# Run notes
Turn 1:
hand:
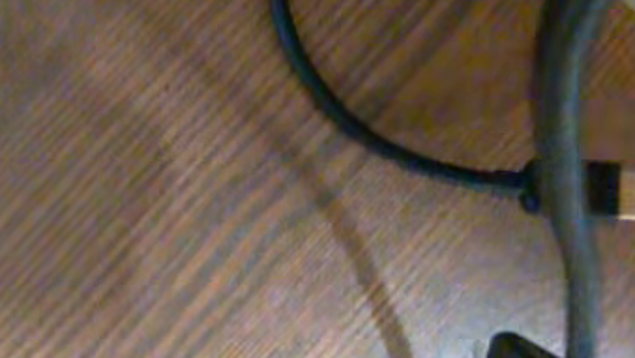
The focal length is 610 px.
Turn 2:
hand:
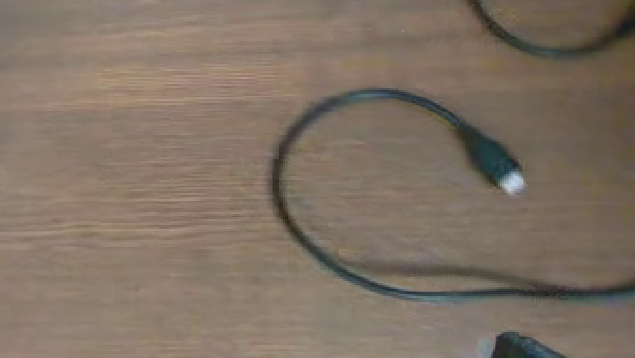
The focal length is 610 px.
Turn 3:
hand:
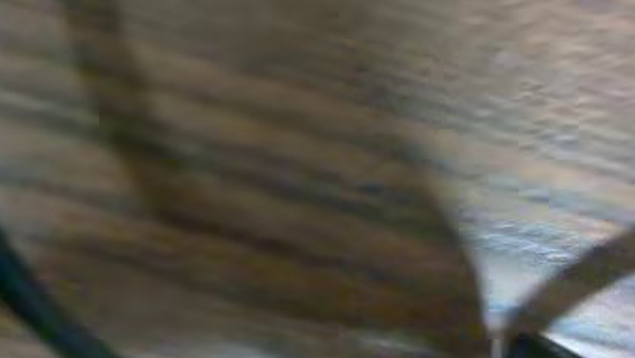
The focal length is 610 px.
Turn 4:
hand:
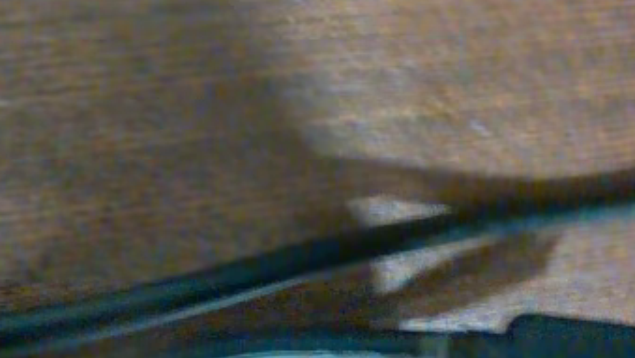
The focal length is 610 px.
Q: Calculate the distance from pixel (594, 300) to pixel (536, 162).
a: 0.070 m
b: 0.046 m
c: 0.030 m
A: c
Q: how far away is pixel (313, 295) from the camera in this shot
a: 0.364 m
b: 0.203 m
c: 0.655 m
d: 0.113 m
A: d
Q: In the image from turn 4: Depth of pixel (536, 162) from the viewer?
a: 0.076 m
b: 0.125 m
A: b
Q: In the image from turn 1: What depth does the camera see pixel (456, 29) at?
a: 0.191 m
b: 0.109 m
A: a
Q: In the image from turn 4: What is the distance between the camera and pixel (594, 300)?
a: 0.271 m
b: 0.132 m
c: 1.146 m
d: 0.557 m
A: b
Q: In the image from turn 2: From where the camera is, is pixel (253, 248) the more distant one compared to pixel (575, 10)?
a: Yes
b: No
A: b
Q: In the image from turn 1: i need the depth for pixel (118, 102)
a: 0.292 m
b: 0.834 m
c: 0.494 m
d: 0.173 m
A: d
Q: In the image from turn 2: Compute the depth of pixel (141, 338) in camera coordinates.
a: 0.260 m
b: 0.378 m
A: b
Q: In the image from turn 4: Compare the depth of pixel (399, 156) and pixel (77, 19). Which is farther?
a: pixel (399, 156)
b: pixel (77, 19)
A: a
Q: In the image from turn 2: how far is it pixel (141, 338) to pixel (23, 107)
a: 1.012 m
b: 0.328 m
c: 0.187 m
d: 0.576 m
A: c
